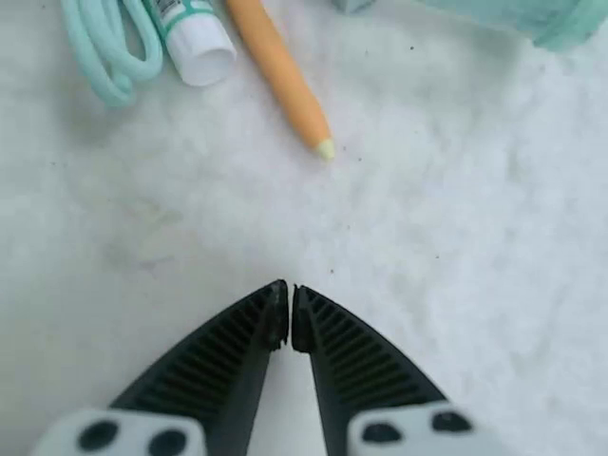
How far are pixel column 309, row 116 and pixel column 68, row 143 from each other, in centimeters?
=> about 8.0 cm
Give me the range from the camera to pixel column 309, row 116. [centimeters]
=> about 13.4 cm
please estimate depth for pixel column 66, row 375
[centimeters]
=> about 13.2 cm
